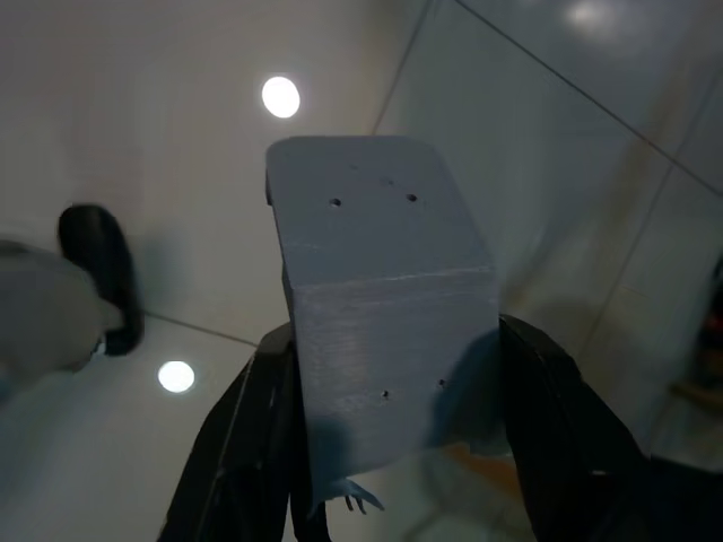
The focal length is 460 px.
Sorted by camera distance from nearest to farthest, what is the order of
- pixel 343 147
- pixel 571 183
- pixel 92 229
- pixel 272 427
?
1. pixel 272 427
2. pixel 343 147
3. pixel 92 229
4. pixel 571 183

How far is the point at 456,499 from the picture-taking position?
0.837 meters

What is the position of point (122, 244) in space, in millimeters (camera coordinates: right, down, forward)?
(-292, -26, 561)

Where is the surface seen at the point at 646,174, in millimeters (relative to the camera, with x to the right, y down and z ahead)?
(542, -174, 866)

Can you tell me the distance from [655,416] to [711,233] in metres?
0.403

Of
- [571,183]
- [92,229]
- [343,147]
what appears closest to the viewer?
[343,147]

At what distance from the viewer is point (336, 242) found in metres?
0.088

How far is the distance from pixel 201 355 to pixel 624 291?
0.773 meters

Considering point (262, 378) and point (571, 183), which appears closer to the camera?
point (262, 378)

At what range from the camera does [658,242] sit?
2.937 feet

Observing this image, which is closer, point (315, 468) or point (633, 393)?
point (315, 468)

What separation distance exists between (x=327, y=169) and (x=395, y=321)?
0.135 ft

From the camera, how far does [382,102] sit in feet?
2.083

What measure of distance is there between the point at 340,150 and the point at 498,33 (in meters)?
0.690

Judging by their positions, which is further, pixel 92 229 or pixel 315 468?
pixel 92 229

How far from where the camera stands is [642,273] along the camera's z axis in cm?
89.1

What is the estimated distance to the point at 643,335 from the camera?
920 millimetres

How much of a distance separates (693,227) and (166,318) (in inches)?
39.16

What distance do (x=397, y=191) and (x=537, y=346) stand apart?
44 millimetres

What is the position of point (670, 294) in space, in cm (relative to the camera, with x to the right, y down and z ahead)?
(63.1, 5.7, 93.0)

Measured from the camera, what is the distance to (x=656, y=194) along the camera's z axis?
879 millimetres

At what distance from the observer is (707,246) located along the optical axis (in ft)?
3.109

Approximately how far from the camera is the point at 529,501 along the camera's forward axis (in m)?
0.083
